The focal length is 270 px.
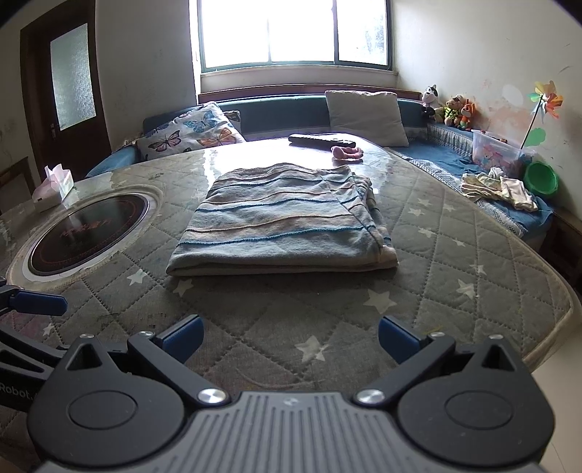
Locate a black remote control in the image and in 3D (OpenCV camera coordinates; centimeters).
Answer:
(320, 140), at (6.6, -25.6, 58.5)

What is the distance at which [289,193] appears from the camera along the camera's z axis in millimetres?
308

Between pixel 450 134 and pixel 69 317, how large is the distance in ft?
7.69

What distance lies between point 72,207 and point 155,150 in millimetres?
1201

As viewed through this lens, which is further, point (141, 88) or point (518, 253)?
point (141, 88)

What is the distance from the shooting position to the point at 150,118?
164.5cm

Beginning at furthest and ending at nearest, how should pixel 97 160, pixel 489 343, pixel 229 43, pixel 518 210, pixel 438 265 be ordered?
pixel 229 43
pixel 97 160
pixel 518 210
pixel 438 265
pixel 489 343

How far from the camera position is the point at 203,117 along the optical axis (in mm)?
1552

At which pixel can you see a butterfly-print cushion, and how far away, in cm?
(193,133), 149.5 cm

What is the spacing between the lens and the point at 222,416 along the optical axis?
48 mm

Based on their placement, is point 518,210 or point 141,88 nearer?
point 518,210

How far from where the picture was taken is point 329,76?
235.4cm

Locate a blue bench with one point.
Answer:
[291, 113]

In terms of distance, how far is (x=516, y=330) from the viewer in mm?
160

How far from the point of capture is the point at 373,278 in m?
0.22

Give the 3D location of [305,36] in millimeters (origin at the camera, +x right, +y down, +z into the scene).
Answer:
(141, -2273, 2184)

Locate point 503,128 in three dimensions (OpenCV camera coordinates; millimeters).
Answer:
(1545, -895, 1357)

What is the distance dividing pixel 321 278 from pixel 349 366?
0.09 meters

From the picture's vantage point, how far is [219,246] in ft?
0.80

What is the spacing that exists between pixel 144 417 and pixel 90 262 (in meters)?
0.31

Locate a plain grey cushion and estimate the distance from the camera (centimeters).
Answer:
(367, 116), 181.7 centimeters
